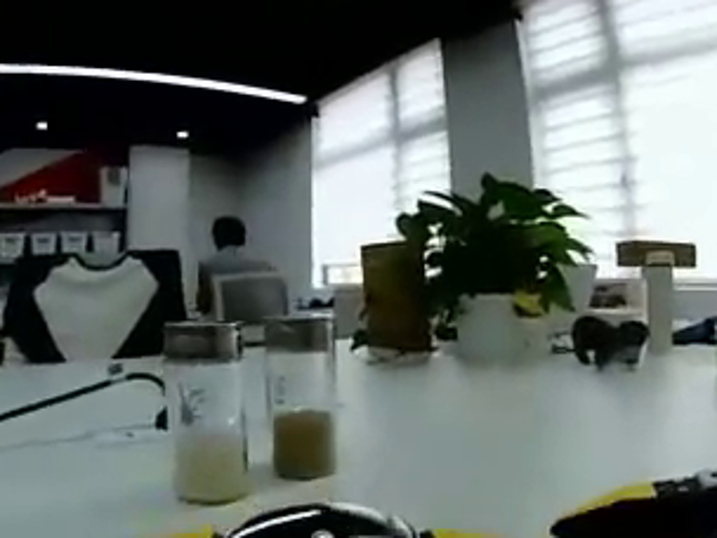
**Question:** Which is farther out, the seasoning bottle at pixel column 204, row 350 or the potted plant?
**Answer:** potted plant

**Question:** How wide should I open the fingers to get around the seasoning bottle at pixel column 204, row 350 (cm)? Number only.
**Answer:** 4.7

